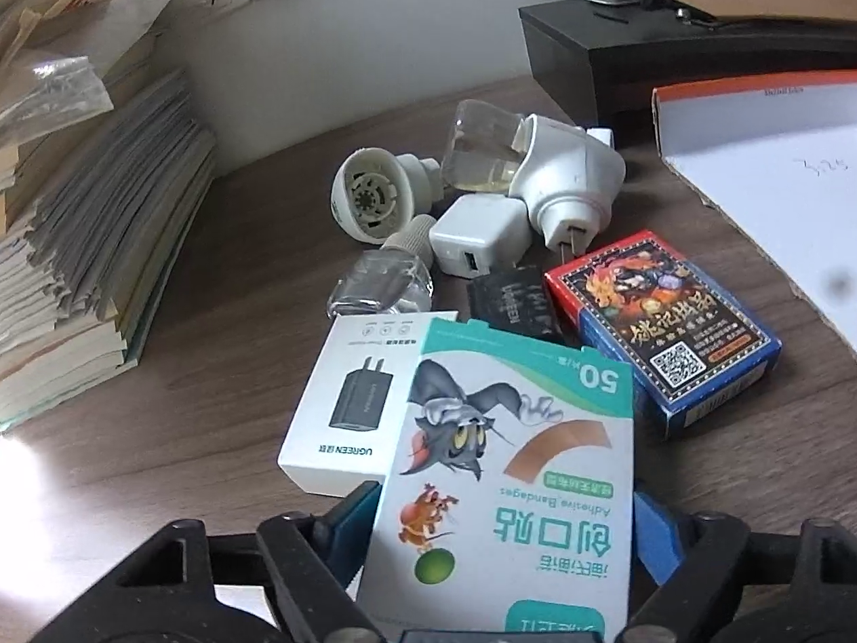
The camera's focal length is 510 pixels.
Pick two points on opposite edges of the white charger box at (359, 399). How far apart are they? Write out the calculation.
True size ≈ 8.0 cm
Opposite edges: (318, 494), (396, 315)
Apparent size = √((396 - 318)² + (494 - 315)²) = 195 px
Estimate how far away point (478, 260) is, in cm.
23.9
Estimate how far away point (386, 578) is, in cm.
11.5
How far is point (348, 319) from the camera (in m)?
0.21
